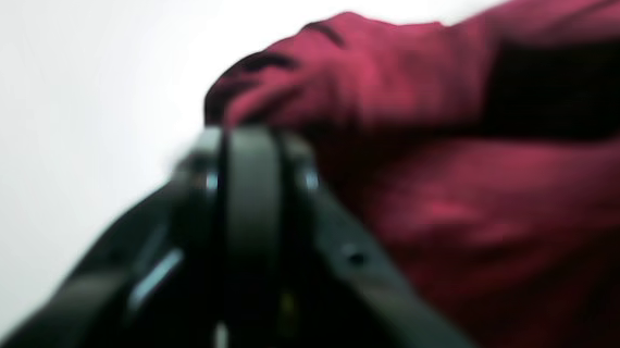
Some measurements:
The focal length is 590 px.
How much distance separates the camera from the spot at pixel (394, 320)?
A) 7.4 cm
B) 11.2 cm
A) 7.4 cm
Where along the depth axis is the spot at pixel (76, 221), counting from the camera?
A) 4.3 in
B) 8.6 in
B) 8.6 in
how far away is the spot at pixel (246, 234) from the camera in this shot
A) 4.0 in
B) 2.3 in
A) 4.0 in
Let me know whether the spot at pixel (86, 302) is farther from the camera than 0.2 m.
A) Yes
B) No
B) No
